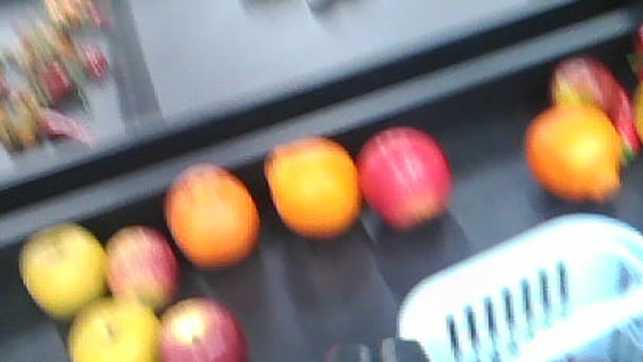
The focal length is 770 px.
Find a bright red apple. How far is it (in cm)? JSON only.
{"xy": [403, 167], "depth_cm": 77.6}
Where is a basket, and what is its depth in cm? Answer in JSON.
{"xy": [581, 289], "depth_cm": 60.7}
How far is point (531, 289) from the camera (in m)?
0.589
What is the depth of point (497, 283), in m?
0.570
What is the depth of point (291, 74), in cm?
109.0
